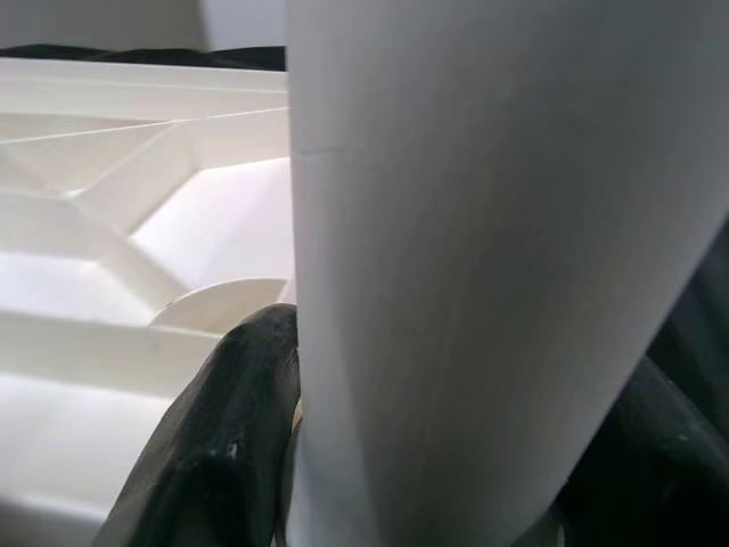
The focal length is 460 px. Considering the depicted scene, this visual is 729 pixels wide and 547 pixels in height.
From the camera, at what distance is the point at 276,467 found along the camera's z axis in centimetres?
6.3

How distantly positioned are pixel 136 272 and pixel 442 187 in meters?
0.164

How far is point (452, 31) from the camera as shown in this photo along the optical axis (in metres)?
0.039

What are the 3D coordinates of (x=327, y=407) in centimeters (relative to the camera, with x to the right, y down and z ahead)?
(-0.5, 1.7, 5.8)

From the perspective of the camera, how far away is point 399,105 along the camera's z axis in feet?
0.141

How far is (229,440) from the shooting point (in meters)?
0.056

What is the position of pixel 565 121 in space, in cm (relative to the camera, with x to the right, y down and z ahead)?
(1.8, -1.3, 4.1)

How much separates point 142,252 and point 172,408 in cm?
13.8

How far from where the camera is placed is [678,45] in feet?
0.131

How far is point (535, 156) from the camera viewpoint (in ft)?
0.140

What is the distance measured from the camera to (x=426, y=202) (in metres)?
0.046

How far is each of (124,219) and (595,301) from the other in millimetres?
209

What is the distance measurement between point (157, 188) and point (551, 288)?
0.748 feet

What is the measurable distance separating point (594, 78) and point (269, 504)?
2.43 inches

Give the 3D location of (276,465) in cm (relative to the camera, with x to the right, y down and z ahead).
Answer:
(-1.2, 2.7, 6.3)

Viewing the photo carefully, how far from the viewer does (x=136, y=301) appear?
6.44 inches

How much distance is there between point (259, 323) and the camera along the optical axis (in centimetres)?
7.4

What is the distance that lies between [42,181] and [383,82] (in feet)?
0.827
